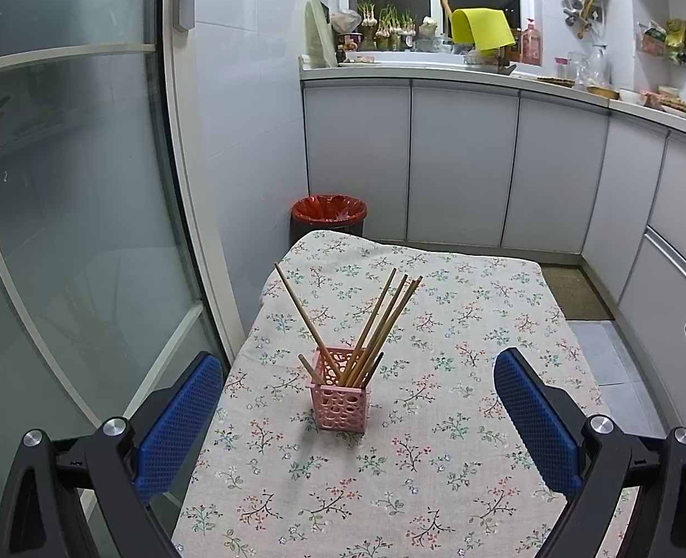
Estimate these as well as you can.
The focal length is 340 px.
Of the two, pixel <378, 28> and pixel <230, 489>, the one nearest the camera is pixel <230, 489>.
The z-distance from the camera to pixel <378, 332> is 16 inches.
The depth at pixel <254, 133> is 33 inches.
Measured from the camera, the closer of pixel <201, 83> and pixel <343, 182> is pixel <201, 83>.
Judging by eye, pixel <197, 269> is 18 inches from the camera.
Pixel <378, 28> and pixel <343, 182> sit about 36 inches from each other.
